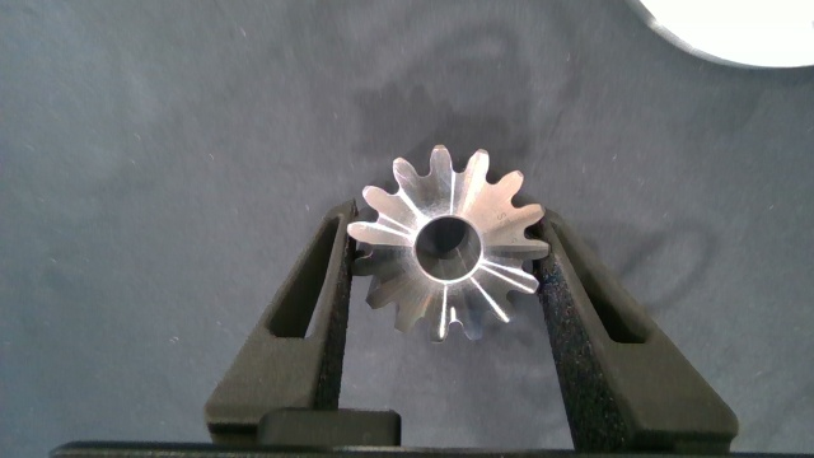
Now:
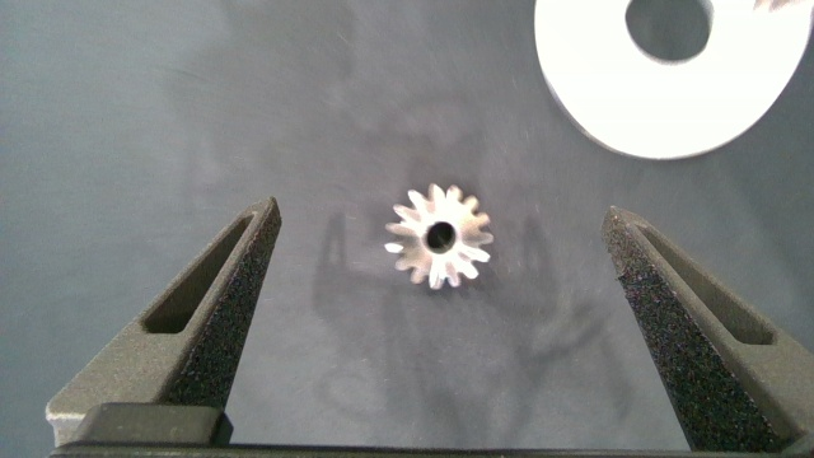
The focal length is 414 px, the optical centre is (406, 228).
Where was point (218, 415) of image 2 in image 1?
on the gripper
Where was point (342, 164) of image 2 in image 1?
[291, 136]
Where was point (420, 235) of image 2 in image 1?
[410, 244]
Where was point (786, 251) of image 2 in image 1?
out of view
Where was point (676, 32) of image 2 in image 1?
out of view
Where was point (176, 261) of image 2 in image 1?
[91, 286]
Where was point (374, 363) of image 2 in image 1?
[369, 391]
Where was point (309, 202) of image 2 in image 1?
[252, 195]
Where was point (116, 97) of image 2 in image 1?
out of view
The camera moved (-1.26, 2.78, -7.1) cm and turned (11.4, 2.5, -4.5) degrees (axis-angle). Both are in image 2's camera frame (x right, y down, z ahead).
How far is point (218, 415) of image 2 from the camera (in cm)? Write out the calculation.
Match in image 1: it moves with the camera, so can't triangulate
Depth ≈ 6.2 cm
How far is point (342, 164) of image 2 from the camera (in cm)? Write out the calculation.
Match in image 1: (291, 136)
Lens distortion: small
With the camera's turn undone = (291, 136) rotated by (-11.4, -2.5, 4.5) degrees = (279, 210)
Parallax in x = 279 - 342 = -63 px
Pixels from centre = 279 - 406 = -127 px
Depth = (focal length × move right - pixels from centre × move ahead) / parallax = (414 × (-1.26) - (-127) × (-7.1)) / (-63) = (-521.64 - 901.7) / (-63) = -1423.34 / (-63) = 22.6 cm
